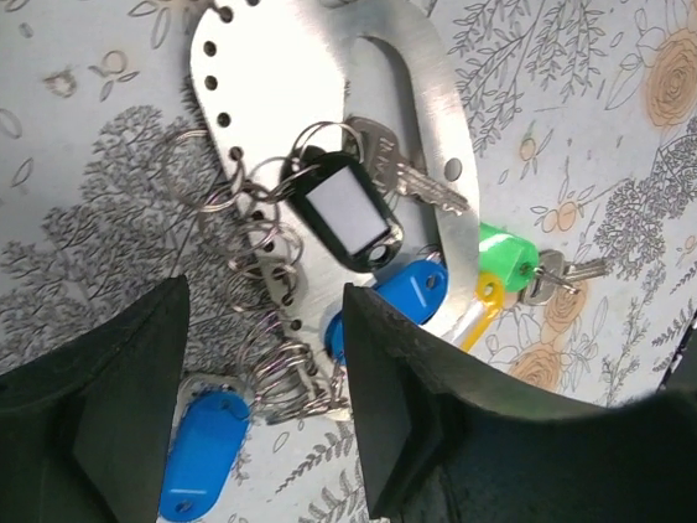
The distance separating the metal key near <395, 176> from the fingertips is 6.1 cm.
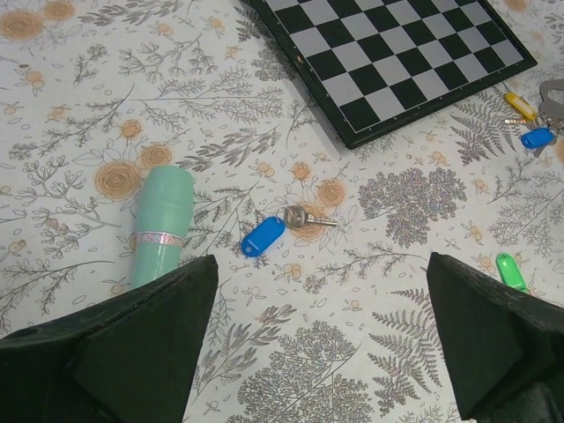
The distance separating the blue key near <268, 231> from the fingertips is 21.8 cm.
